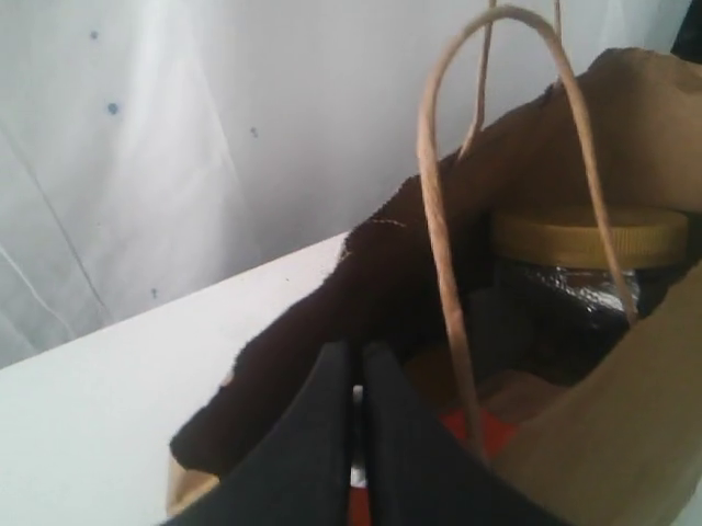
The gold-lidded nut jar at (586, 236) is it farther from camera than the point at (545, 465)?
yes

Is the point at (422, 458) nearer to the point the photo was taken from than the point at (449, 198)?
yes

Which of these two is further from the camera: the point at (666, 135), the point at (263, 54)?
point at (263, 54)

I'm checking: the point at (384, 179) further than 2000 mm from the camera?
no

